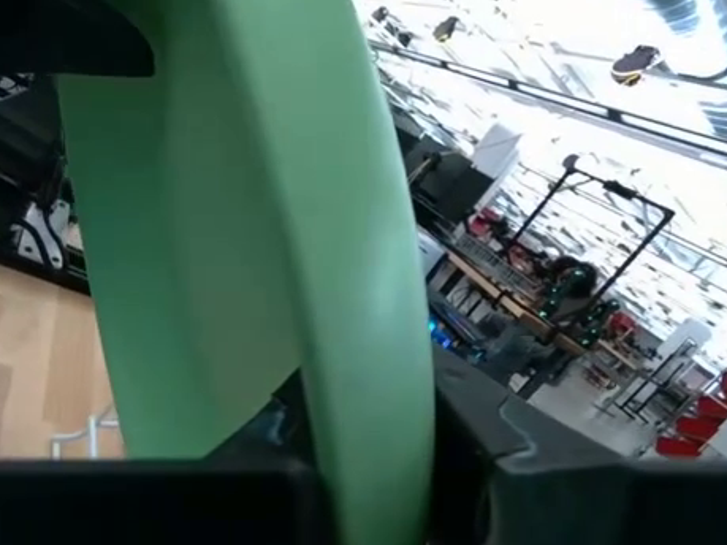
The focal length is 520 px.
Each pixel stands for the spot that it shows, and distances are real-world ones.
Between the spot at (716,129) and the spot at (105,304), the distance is 15.0 ft.
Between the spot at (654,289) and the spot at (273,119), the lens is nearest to the spot at (273,119).
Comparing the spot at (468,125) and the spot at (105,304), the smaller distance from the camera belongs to the spot at (105,304).
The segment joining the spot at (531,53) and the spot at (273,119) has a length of 15.9 ft.
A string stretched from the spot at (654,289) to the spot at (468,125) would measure 6.8 ft.
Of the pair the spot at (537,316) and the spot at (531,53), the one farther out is the spot at (531,53).
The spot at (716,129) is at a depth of 12.6 ft.
